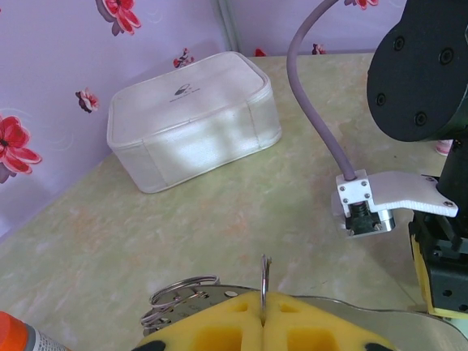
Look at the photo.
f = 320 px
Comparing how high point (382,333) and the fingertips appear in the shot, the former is lower.
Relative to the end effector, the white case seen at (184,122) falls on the left.
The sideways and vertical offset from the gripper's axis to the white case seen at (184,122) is 11.3 cm left and 6.3 cm down.
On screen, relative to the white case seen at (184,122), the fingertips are lower.
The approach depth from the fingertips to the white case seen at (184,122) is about 36.3 cm.
